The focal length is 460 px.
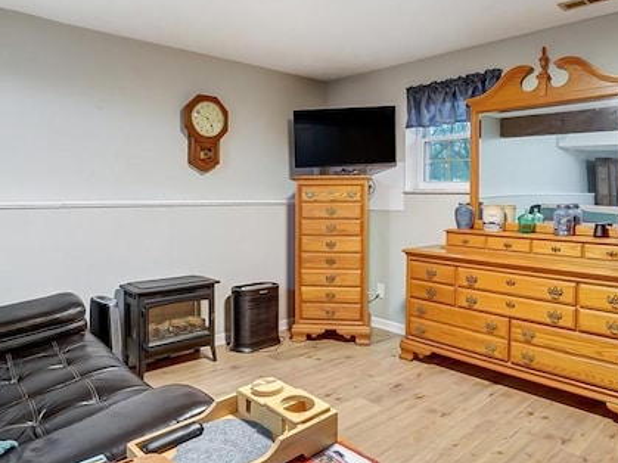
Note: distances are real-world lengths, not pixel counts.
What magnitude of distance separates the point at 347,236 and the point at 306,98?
145 centimetres

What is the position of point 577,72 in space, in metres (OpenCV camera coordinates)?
(1.64, -0.97, 2.68)

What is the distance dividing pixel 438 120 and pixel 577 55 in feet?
3.28

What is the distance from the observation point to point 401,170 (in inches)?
149

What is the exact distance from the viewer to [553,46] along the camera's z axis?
281 centimetres

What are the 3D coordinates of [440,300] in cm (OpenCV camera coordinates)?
(88, 45, 303)

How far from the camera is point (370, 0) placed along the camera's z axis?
246cm

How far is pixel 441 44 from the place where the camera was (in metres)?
3.19

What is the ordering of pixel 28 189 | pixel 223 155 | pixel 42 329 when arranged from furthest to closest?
1. pixel 223 155
2. pixel 28 189
3. pixel 42 329

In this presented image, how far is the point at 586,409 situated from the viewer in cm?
248

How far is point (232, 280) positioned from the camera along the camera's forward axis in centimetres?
377

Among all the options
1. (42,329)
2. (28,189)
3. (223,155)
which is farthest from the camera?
(223,155)

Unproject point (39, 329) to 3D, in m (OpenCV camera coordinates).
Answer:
(-1.28, 0.46, 2.26)

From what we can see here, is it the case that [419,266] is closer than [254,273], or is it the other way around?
[419,266]

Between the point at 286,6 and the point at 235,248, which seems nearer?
the point at 286,6

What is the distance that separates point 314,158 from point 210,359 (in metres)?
1.79

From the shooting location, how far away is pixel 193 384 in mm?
2942

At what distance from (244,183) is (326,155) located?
731 millimetres

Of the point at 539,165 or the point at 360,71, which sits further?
the point at 360,71

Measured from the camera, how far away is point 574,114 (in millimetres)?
2735

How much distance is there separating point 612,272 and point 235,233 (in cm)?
262

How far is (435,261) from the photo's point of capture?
9.98 ft

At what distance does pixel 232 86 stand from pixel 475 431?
2968 millimetres
